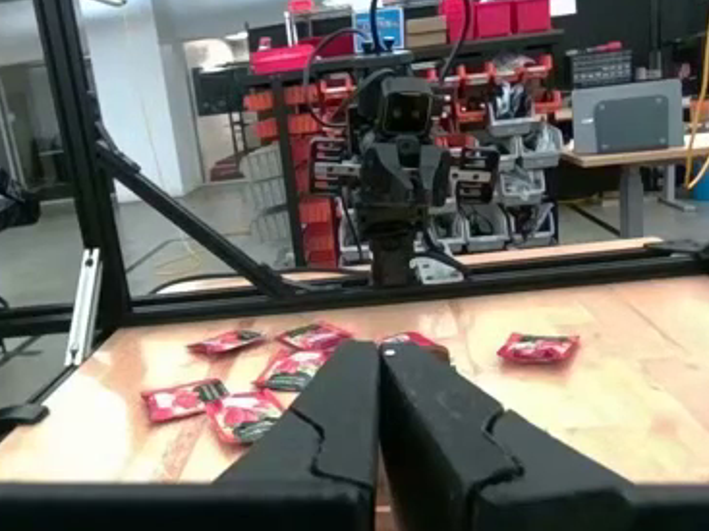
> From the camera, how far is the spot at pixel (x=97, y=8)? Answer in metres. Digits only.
4.26
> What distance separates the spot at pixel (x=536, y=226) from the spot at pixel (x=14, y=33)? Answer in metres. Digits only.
3.84
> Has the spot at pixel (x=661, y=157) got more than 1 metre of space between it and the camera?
Yes.
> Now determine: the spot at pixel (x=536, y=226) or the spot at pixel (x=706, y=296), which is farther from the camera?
spot at pixel (x=536, y=226)
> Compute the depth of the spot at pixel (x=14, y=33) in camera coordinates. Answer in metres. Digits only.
4.12
